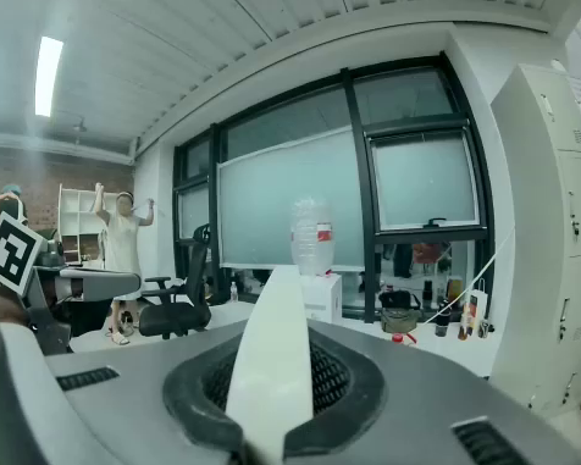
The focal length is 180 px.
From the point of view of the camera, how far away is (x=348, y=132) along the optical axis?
4.695 feet

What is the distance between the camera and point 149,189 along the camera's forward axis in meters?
2.34

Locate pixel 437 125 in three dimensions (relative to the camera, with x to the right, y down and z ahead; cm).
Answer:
(109.5, -77.4, 104.7)

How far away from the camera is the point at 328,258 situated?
1.04 m

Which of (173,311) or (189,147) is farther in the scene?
(189,147)

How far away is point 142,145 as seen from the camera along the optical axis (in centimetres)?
231.7

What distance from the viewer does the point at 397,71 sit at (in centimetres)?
119.2

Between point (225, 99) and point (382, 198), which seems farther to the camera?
point (225, 99)

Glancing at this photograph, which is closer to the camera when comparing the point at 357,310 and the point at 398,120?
the point at 398,120

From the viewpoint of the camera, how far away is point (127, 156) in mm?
2263

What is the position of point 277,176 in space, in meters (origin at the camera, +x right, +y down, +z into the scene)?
(-0.123, -0.550, 1.755)

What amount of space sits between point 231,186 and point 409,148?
1794 millimetres

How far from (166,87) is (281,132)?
147.9 cm

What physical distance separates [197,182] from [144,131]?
1.44 metres

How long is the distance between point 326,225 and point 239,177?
4.444 ft

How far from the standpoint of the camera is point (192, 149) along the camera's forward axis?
7.868 feet

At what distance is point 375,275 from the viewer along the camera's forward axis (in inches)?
53.02
